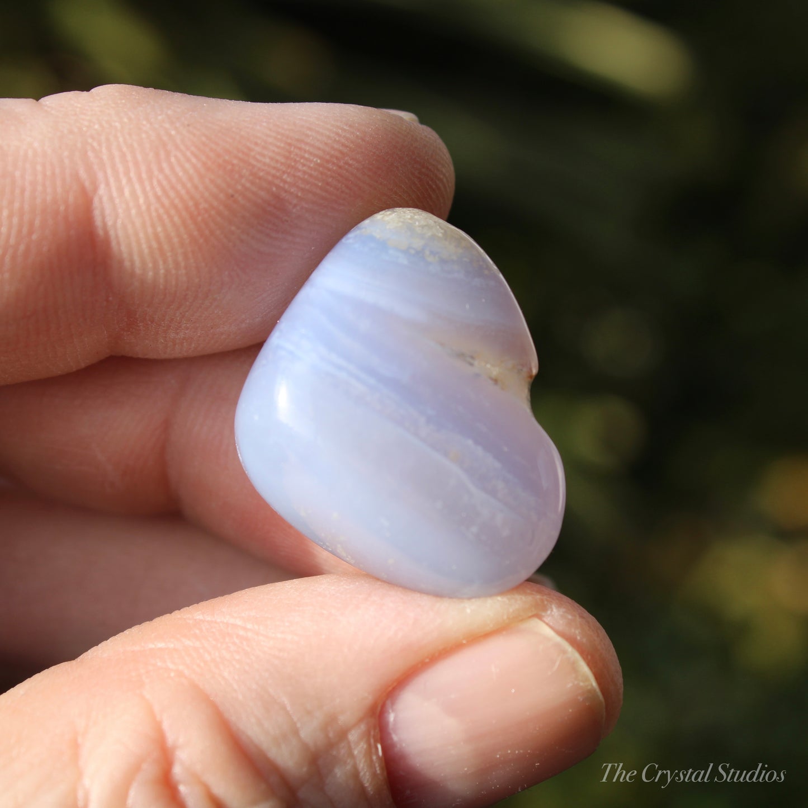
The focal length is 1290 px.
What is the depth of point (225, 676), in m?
0.081
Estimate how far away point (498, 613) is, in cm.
8.2
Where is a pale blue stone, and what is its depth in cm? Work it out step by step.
Position in the image: (407, 415)
Endpoints: (352, 230), (462, 595)
Size in the image = √((462 - 352)² + (595 - 230)²) = 381 px
Actual size ≈ 2.4 cm
Depth = focal length · actual size / size in the image = 1290 · 2.4 / 381 = 8.1 cm
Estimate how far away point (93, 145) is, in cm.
8.7
